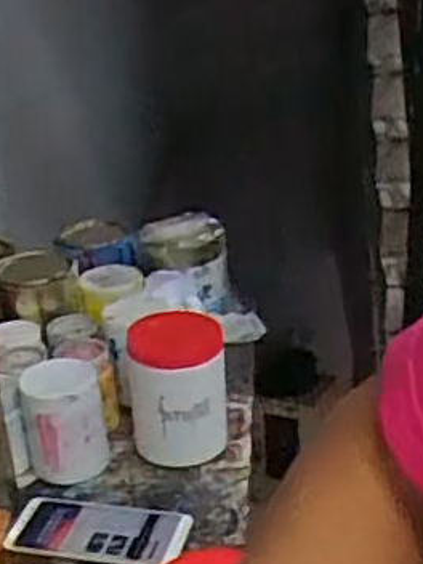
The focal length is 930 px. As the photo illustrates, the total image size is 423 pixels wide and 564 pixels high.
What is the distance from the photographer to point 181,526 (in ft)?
2.653

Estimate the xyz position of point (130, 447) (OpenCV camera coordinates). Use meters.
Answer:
(-0.092, 0.188, 1.048)

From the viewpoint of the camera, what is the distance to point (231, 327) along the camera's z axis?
1271mm

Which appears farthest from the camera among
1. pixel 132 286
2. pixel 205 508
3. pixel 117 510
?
pixel 132 286

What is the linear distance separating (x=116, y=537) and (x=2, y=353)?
351mm

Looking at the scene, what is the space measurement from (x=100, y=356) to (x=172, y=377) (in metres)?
0.139

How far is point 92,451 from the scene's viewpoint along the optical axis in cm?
98.5

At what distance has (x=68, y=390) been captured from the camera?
37.84 inches

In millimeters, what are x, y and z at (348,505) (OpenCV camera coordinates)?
(56, 92, 378)

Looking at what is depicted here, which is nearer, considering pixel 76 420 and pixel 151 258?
pixel 76 420

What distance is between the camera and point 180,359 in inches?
37.76

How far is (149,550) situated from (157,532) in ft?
0.061

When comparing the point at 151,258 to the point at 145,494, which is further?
the point at 151,258

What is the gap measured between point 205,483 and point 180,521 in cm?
17.4

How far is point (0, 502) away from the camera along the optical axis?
97.3 cm

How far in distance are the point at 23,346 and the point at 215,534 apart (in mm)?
341

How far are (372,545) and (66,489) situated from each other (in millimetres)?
671

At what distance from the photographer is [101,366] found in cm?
104.4

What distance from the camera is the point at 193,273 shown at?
1228 mm

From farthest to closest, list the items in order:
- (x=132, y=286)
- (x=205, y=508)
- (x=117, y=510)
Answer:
(x=132, y=286) → (x=205, y=508) → (x=117, y=510)

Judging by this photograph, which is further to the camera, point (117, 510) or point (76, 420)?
point (76, 420)

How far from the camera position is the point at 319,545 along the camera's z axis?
14.57 inches

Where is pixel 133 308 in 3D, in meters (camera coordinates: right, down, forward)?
(-0.092, 0.032, 1.106)
